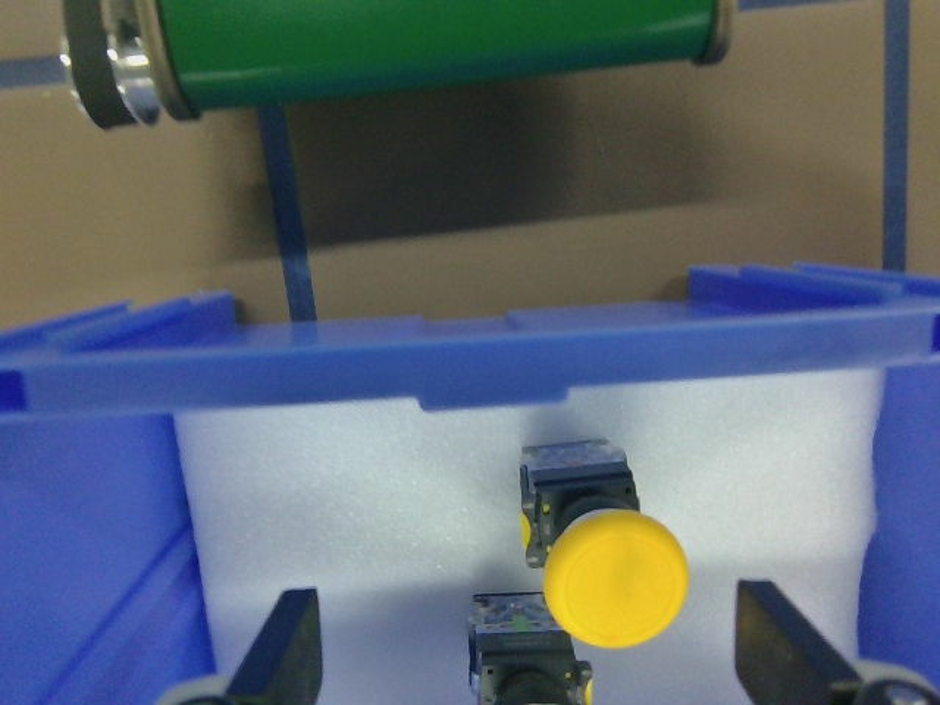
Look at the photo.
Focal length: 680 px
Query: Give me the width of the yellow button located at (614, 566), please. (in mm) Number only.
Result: 39
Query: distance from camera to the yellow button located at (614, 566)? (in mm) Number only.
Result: 186
